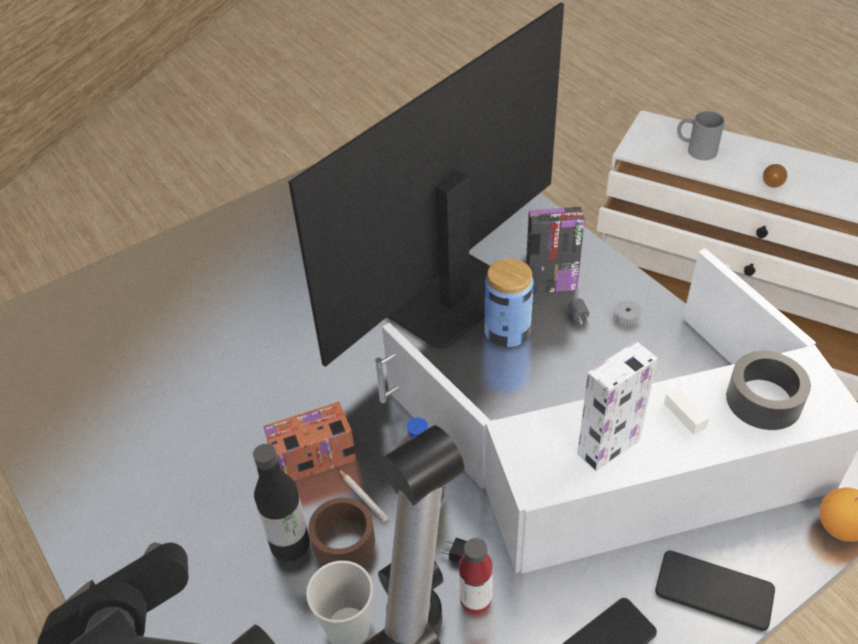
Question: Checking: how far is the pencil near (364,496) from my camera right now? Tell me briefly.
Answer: Approximately 1.44 m.

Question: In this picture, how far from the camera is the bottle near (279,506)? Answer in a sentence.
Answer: I'd say 1.27 m.

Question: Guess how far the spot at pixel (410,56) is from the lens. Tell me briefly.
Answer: Roughly 3.51 m.

